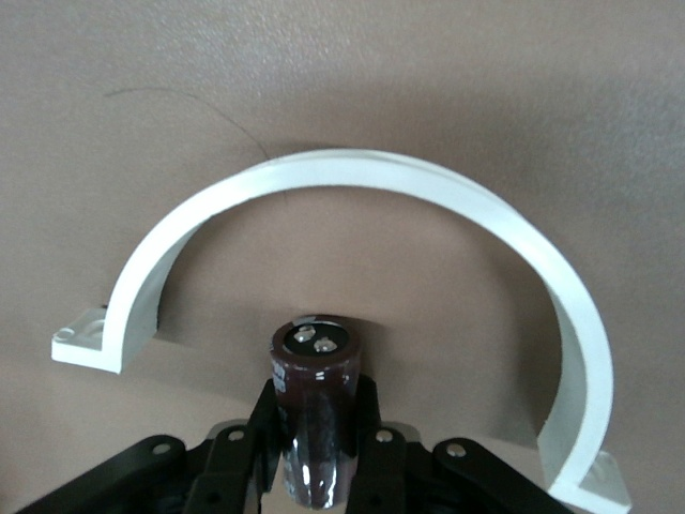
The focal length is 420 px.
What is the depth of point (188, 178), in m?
0.13
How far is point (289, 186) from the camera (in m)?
0.11
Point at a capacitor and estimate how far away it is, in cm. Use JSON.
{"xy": [315, 371], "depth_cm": 12.4}
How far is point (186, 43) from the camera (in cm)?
11.9
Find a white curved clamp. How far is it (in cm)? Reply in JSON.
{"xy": [354, 178], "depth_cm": 10.4}
